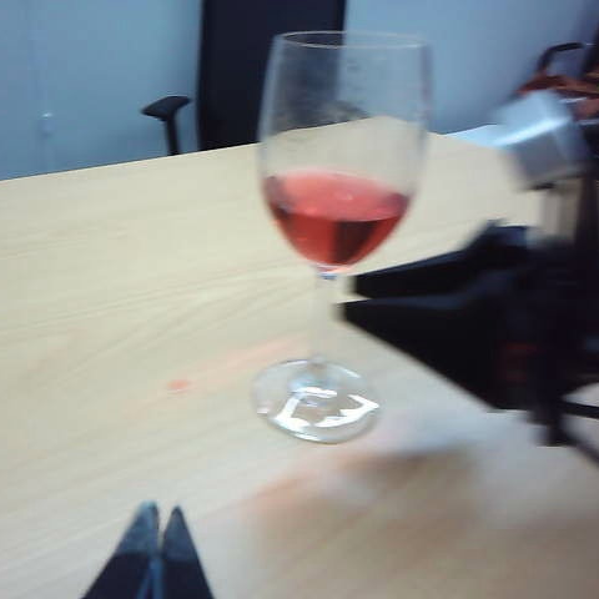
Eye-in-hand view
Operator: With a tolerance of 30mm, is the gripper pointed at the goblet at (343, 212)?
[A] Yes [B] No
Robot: [B] No
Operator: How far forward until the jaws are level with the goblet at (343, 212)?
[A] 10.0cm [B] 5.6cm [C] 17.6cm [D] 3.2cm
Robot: [C] 17.6cm
